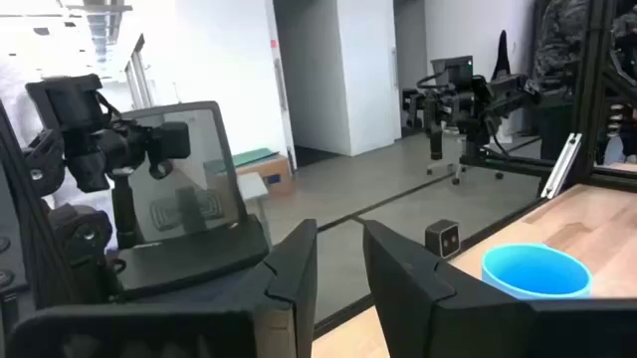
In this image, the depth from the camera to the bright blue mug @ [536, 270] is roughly 0.3 meters.
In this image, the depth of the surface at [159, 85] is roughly 2.8 meters.
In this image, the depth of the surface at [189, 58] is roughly 2.9 meters.
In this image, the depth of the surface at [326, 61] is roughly 4.0 meters.
